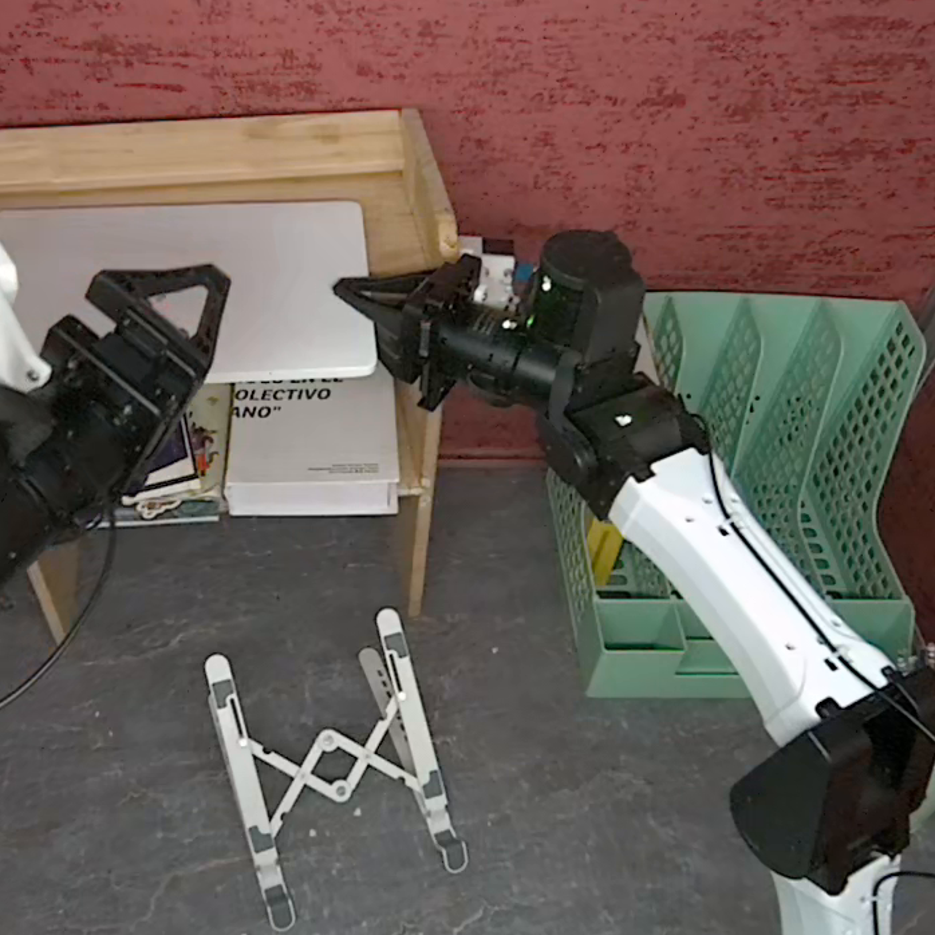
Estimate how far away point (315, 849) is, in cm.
91.7
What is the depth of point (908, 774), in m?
0.545
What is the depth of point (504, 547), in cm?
115.6
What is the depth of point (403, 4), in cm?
83.7
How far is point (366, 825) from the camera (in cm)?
92.9
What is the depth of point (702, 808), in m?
0.958
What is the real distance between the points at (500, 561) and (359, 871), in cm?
40.6
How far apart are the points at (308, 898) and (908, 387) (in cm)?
78.5
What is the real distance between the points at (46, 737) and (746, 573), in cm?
70.9
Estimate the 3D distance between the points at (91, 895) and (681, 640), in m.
0.615
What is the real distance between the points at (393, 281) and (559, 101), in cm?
33.1
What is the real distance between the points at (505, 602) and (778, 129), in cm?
54.6
